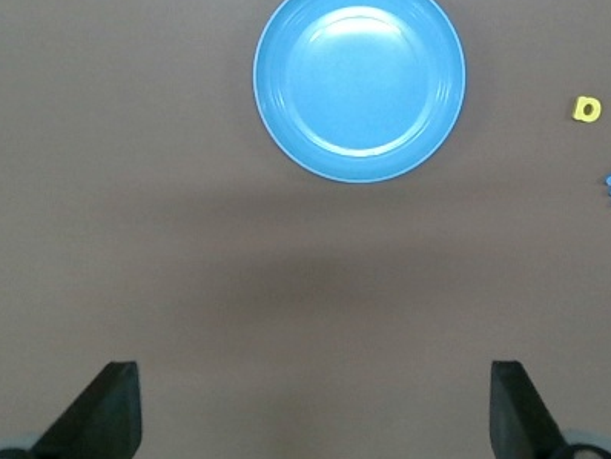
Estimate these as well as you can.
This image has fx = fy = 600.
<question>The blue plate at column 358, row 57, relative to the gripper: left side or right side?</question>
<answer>right</answer>
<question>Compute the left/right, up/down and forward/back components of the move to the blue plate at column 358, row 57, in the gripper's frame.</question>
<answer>right by 1.3 centimetres, up by 11.4 centimetres, forward by 41.5 centimetres</answer>
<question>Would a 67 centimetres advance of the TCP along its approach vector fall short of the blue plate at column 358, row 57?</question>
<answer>no</answer>
